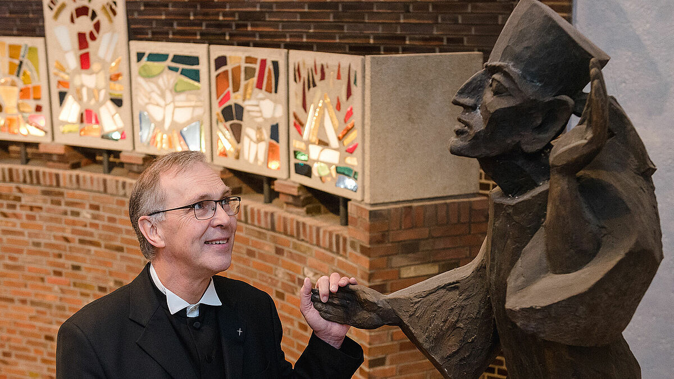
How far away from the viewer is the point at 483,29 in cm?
409

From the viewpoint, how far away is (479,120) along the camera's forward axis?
1766 mm

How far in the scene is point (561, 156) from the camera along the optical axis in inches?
60.8

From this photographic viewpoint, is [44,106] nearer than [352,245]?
No

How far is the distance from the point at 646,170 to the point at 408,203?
2411mm

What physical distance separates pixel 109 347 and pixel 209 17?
352 centimetres

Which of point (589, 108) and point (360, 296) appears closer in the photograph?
point (589, 108)

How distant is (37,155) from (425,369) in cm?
380

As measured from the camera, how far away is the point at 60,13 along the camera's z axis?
5.84 meters

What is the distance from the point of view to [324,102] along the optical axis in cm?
428

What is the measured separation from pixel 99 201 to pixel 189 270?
146 inches

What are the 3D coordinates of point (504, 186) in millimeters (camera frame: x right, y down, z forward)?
(411, -8, 1794)

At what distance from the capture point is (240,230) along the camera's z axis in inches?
197

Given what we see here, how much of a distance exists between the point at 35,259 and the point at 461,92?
201 inches

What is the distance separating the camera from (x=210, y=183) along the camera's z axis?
2.27 m

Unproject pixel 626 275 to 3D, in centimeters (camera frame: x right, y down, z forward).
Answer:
(61, 18, 154)

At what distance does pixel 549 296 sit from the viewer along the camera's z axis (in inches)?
62.4

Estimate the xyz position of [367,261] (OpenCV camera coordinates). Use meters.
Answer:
(0.16, 0.39, 3.97)

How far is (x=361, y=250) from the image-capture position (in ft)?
13.2

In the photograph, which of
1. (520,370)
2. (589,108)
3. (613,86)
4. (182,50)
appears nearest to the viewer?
(589,108)

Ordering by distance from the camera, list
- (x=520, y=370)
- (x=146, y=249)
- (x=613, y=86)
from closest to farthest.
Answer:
1. (x=520, y=370)
2. (x=146, y=249)
3. (x=613, y=86)

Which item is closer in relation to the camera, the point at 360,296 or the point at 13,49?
the point at 360,296

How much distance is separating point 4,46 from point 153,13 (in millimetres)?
1424
